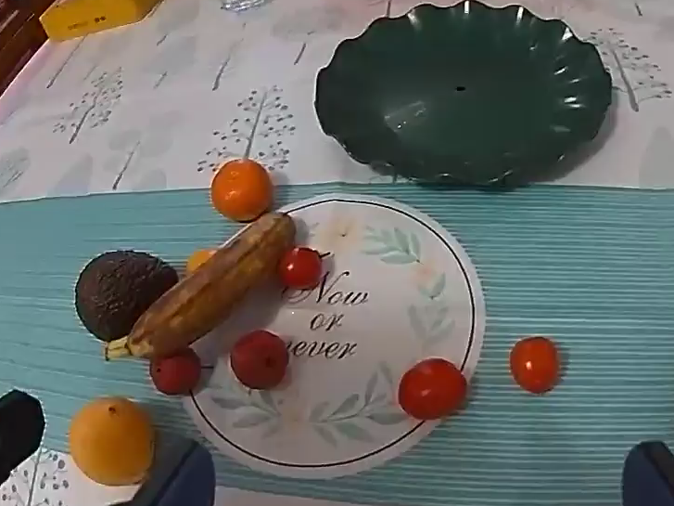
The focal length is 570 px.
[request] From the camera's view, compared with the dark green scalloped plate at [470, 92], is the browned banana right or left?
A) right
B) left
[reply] B)
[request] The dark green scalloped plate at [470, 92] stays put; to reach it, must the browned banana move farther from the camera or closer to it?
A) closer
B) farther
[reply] B)
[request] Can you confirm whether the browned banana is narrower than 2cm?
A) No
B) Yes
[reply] A)
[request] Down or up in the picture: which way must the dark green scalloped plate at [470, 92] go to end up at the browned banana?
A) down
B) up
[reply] A)
